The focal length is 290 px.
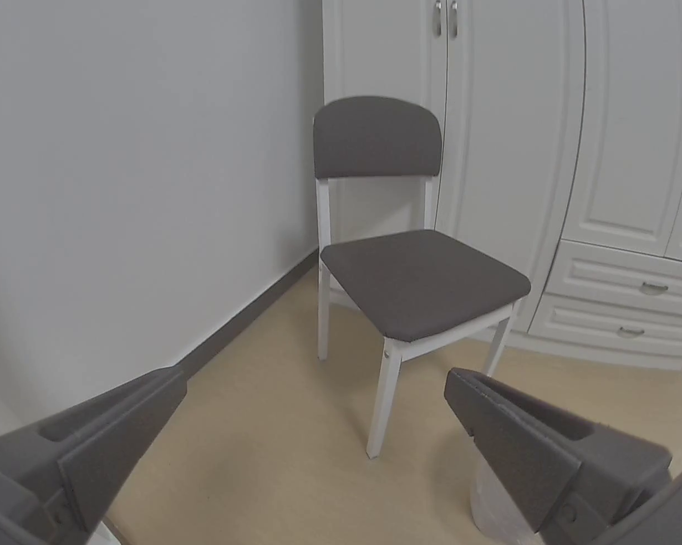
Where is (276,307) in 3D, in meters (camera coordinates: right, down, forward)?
(-0.273, 0.153, 1.212)

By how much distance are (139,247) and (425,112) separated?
829mm

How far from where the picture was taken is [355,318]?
116.8 centimetres

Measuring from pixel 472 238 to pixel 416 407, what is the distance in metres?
0.541

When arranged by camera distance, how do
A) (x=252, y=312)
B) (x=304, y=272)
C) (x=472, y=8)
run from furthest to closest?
(x=304, y=272) → (x=252, y=312) → (x=472, y=8)

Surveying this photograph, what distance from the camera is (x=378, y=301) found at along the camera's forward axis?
0.517 metres

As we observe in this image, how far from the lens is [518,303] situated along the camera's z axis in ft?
2.021

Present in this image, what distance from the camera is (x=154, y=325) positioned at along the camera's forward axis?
684 mm

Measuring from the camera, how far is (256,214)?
39.16 inches

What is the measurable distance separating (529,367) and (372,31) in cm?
122.6

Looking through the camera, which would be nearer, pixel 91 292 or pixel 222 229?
pixel 91 292

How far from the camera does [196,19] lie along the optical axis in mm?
524

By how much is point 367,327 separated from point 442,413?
0.435m

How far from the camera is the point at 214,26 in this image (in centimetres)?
58.6

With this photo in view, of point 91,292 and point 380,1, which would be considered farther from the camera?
point 380,1

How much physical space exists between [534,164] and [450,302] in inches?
21.34

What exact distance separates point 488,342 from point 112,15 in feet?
4.865

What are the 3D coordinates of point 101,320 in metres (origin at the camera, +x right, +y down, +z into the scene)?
(-0.547, 0.130, 0.536)

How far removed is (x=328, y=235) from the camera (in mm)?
737

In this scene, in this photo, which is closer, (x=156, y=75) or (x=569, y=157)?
(x=156, y=75)

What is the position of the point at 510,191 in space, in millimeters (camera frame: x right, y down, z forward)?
(512, -225, 773)

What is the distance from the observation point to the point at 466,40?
0.614 metres

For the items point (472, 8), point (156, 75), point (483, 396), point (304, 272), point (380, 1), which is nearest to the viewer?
point (483, 396)
